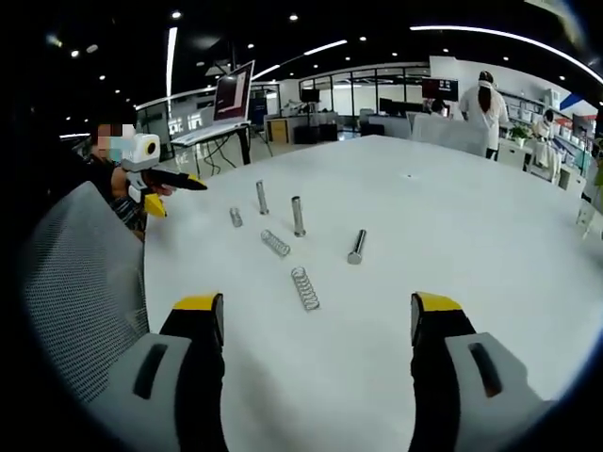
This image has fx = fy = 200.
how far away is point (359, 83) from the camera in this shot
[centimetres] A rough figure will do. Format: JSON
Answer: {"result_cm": 456}
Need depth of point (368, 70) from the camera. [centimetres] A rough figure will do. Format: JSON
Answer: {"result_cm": 411}
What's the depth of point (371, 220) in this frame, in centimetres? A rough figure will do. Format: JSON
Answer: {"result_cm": 32}
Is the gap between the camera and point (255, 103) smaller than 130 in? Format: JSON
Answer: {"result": false}
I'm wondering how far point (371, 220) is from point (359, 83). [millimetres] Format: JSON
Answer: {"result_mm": 5810}
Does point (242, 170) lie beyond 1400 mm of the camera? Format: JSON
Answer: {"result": false}
